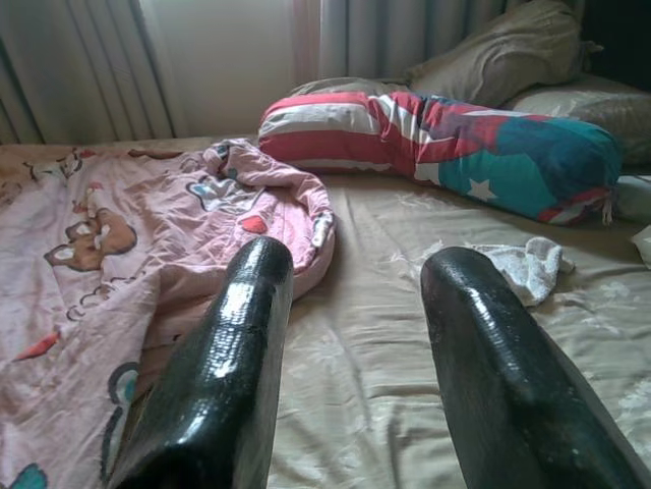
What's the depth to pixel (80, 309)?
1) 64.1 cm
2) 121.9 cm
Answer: 1) 64.1 cm
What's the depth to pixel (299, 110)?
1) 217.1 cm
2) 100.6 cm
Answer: 2) 100.6 cm
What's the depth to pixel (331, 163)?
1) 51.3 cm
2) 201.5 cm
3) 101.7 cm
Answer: 3) 101.7 cm
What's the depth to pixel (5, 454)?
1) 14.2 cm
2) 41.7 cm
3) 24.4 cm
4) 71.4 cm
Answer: 2) 41.7 cm
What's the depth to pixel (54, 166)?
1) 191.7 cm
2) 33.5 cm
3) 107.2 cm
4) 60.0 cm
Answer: 3) 107.2 cm
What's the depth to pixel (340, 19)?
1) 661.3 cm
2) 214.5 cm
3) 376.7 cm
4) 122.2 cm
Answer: 4) 122.2 cm
